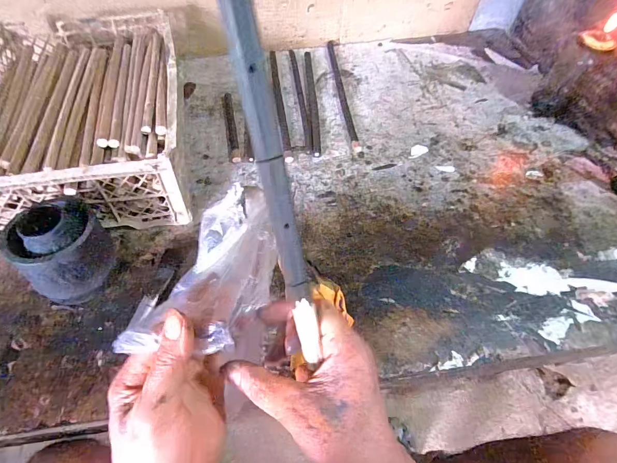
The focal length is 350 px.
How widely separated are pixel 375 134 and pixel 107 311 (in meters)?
0.54

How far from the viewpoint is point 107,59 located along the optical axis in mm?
605

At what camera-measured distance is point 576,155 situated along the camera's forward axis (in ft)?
2.14

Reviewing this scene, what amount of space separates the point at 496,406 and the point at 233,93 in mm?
968

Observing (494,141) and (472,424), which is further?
(472,424)

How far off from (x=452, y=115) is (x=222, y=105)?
0.45 meters

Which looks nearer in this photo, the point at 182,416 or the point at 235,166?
the point at 182,416

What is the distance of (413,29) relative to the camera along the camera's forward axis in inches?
33.06

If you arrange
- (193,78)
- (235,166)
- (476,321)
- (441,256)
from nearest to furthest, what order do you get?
(476,321) < (441,256) < (235,166) < (193,78)

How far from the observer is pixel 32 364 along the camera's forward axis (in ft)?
1.33

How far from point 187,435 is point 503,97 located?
805 millimetres

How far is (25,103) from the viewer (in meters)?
0.52

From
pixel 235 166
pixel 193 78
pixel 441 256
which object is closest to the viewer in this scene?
pixel 441 256

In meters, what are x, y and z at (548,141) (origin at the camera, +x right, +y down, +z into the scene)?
(0.434, -0.163, 0.672)

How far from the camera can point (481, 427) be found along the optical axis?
868 mm

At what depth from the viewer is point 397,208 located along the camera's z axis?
0.58 meters

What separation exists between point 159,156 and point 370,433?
1.259ft

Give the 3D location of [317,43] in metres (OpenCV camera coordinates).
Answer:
(0.020, -0.438, 0.823)

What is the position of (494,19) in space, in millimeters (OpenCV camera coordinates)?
(434, -497, 859)

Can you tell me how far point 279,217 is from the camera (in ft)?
0.64

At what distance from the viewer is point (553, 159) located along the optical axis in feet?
2.12

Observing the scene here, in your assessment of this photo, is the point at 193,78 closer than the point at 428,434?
Yes

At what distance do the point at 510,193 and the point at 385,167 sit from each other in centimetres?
20.5
